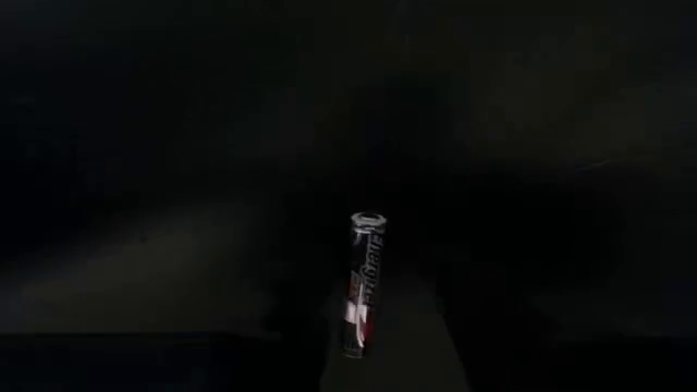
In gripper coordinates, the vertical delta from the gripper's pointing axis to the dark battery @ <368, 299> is 0.5 cm down.
